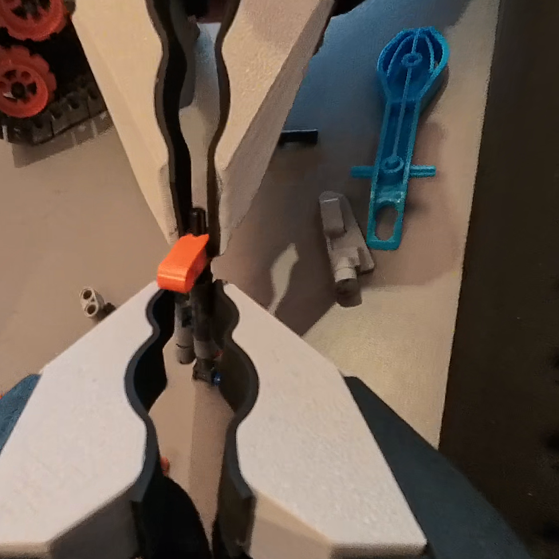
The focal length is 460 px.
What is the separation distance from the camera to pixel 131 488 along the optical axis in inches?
2.52

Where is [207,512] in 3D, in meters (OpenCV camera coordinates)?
(-0.026, 0.082, 0.151)

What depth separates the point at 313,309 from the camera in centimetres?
17.8

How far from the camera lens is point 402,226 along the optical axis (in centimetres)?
18.6

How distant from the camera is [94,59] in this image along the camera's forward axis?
0.382ft

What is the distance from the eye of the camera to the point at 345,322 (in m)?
0.173

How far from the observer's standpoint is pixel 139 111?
11.6cm

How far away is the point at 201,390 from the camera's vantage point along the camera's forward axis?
6.73 inches

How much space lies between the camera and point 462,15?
0.224 metres

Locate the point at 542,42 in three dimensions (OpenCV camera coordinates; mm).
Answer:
(84, -77, 184)

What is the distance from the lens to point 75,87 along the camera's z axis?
0.843 ft
